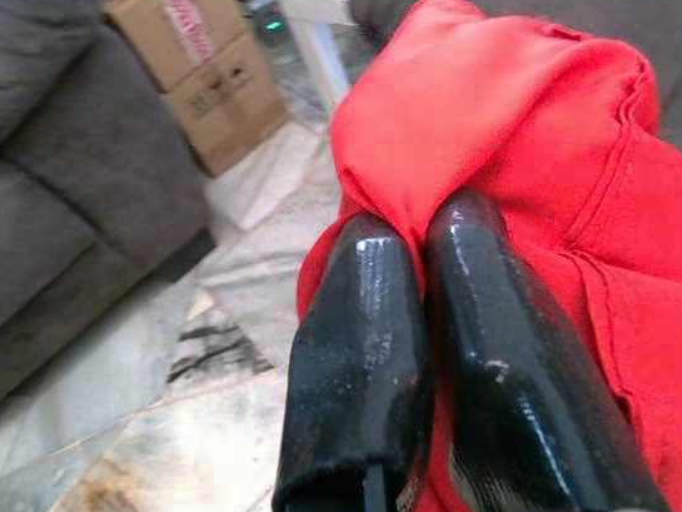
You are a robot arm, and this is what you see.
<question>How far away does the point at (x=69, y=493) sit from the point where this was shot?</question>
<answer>About 834mm.</answer>
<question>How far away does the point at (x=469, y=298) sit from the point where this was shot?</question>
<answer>About 62mm.</answer>
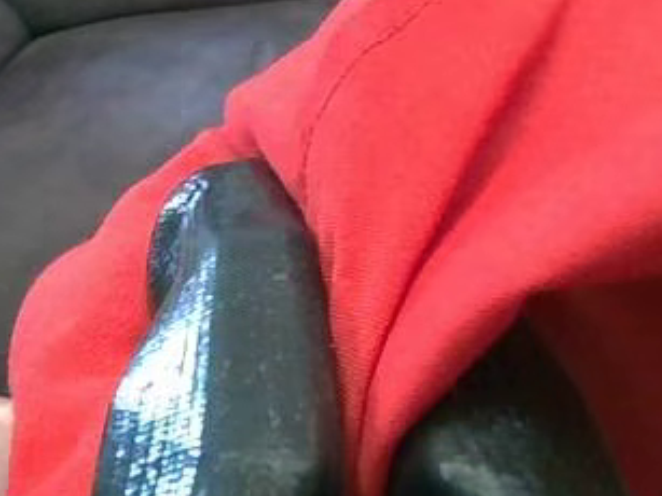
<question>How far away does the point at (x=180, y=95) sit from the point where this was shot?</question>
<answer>About 831mm.</answer>
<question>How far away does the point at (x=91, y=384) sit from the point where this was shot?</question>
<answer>About 104mm.</answer>
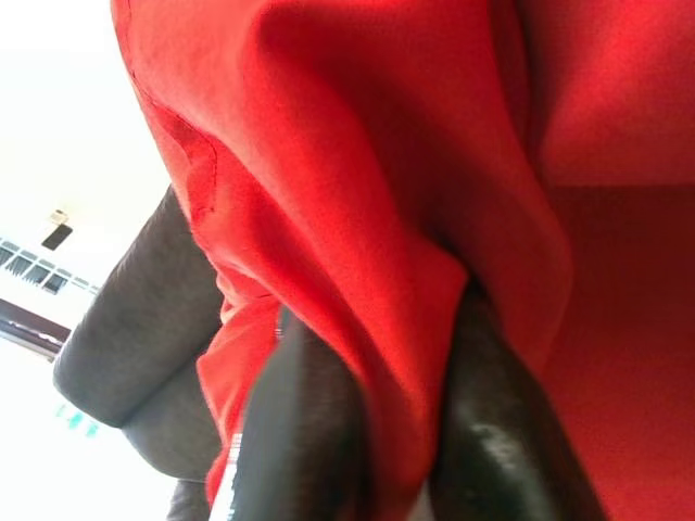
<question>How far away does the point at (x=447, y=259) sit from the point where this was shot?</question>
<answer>About 66mm.</answer>
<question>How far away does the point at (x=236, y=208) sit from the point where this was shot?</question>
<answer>About 66mm.</answer>
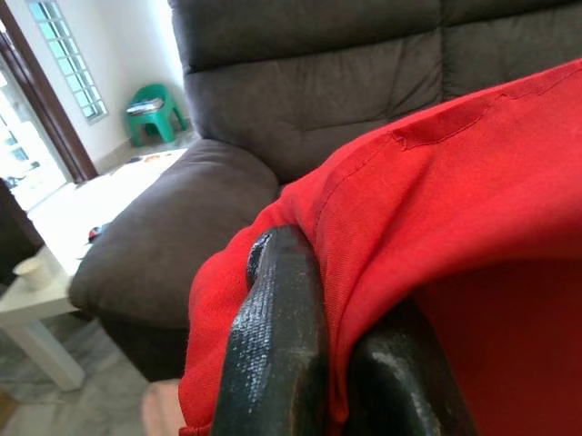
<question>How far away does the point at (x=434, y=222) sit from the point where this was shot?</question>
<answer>About 63mm.</answer>
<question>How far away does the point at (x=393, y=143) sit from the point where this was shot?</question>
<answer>About 75mm.</answer>
